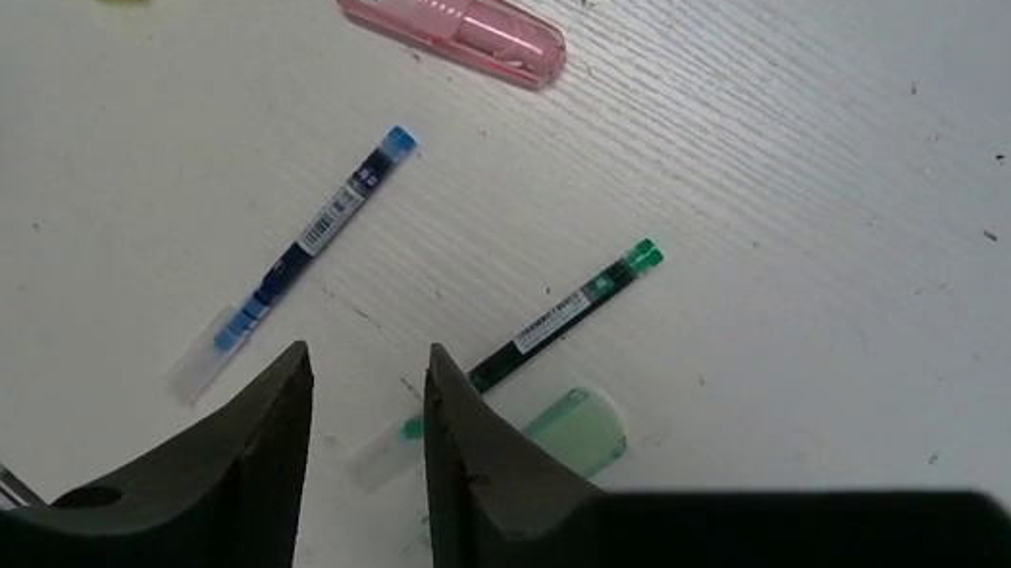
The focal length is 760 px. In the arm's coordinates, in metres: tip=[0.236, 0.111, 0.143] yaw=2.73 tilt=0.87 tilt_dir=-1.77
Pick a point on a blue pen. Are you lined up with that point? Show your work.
Blue pen: pixel (233, 326)
Spot straight below the gripper: (472, 304)
Offset right in the image ≈ -0.093 m
Offset up in the image ≈ -0.010 m
Image right, in the arm's axes = (cos(yaw), sin(yaw)) = (cos(2.73), sin(2.73)) = (-0.916, 0.400)
Image up, in the arm's axes = (-sin(yaw), cos(yaw)) = (-0.400, -0.916)
Move = offset right · image right + offset up · image up = -0.093 · (-0.916, 0.400) + (-0.010) · (-0.400, -0.916) = (0.089, -0.028) m
Goal = tip + move = (0.236, 0.111) + (0.089, -0.028) = (0.325, 0.083) m
Distance to move = √(0.089² + (-0.028)²) = 0.093 m
Lined up (within 0.02 m)? 0.093 ≥ 0.02, so no
